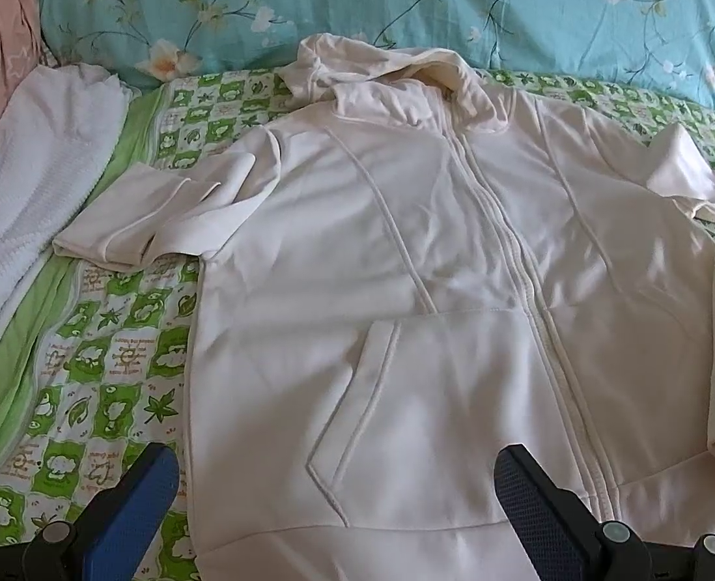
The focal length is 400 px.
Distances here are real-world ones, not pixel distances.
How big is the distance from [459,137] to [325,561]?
45.4cm

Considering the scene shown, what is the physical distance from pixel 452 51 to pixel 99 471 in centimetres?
63.1

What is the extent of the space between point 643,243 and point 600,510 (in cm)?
27.0

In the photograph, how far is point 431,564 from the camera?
6.32 inches

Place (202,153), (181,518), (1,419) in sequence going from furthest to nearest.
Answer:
(202,153)
(1,419)
(181,518)

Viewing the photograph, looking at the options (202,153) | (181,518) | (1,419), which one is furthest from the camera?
(202,153)

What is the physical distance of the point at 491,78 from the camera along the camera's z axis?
0.519 meters

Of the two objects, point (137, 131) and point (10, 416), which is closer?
point (10, 416)

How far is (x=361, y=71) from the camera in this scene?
1.554 feet

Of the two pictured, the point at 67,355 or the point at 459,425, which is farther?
the point at 67,355

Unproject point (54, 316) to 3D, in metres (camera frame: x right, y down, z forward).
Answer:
(-0.287, 0.017, 0.304)

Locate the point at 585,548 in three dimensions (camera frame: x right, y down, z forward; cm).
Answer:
(4.7, 4.9, 5.8)

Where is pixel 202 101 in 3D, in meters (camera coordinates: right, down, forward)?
(-0.221, -0.283, 0.516)

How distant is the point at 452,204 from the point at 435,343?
0.532 feet

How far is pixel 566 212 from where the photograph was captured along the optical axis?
0.377 meters

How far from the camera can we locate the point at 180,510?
0.197 m

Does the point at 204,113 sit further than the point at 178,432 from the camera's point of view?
Yes

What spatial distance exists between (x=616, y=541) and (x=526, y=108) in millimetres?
528

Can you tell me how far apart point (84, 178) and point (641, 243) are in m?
0.655

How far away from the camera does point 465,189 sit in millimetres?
389

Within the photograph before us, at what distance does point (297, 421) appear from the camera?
21.8cm

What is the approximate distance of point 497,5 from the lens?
46.5cm

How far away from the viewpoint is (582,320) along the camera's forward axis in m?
0.283
